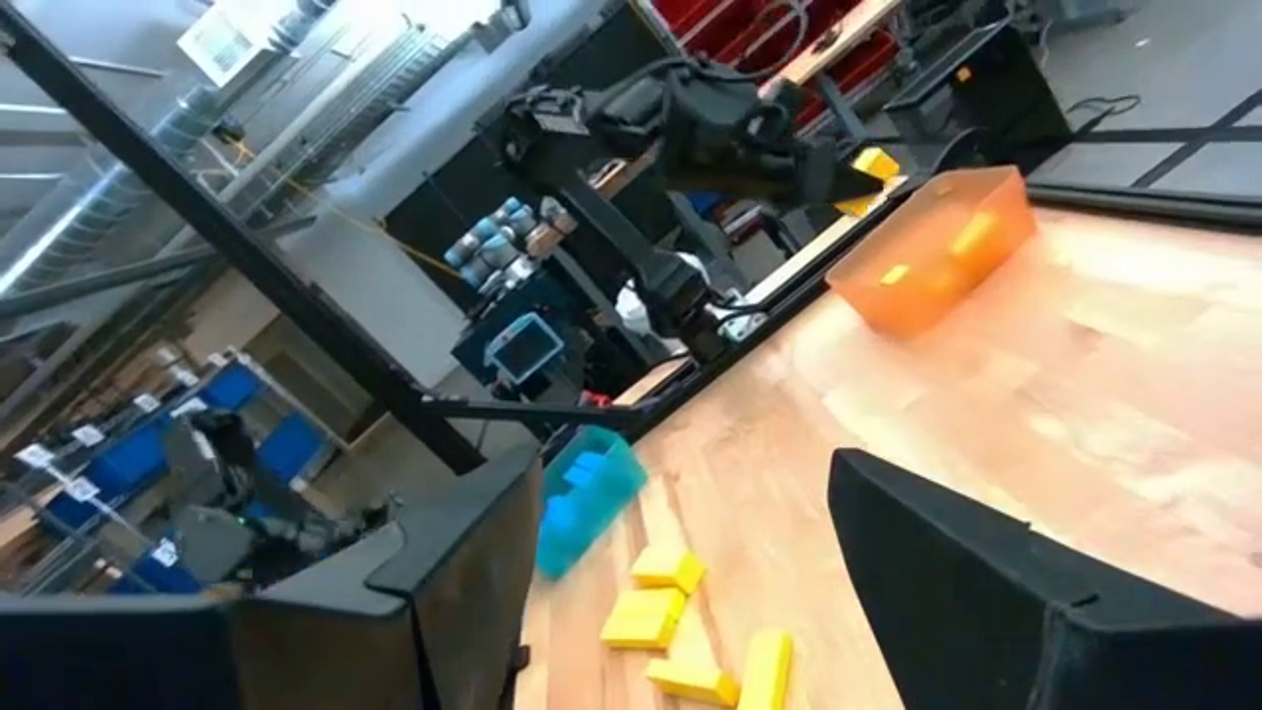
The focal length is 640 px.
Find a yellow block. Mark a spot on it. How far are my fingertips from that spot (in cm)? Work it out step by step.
Where the fingertips would meet: at (695, 466), depth ≈ 10.9 cm
Yellow block: at (667, 565), depth ≈ 57.5 cm
Forward = object depth - fingertip depth = 57.5 - 10.9 = 46.6 cm
Right of the fingertips ≈ 2.0 cm
Down from the fingertips ≈ 16.9 cm
Distance = √(forward² + right² + down²) = √(46.6² + 2.0² + 16.9²) = 49.6 cm
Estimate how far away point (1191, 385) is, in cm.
39.4
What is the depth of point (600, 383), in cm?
323.5
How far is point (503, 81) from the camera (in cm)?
487.2
